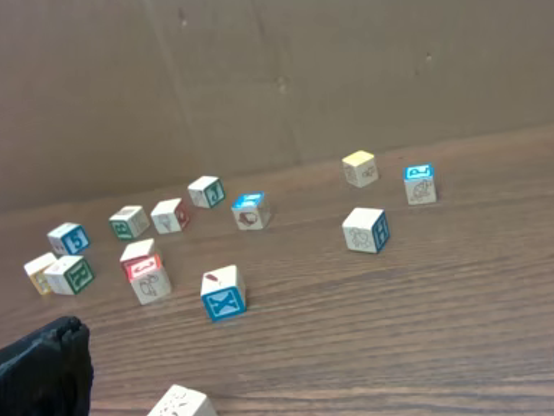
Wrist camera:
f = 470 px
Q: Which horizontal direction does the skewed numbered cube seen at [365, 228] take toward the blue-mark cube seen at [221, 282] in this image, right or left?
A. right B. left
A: B.
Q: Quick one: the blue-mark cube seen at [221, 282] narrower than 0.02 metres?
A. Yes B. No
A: B.
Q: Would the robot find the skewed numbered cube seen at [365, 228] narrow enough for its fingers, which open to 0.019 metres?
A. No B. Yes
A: A.
